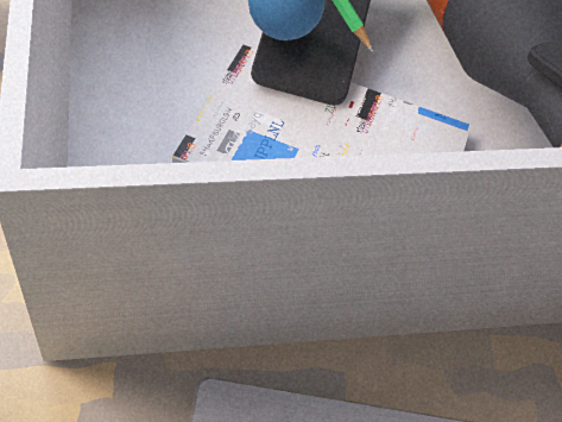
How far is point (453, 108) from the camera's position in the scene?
0.591 meters

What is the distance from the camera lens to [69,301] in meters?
0.377

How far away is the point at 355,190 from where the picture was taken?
0.333 m

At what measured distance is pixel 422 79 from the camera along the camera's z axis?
0.607 metres

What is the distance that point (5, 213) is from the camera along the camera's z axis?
0.307 m

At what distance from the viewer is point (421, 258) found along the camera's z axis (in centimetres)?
39.4

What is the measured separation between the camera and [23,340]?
1.433 ft
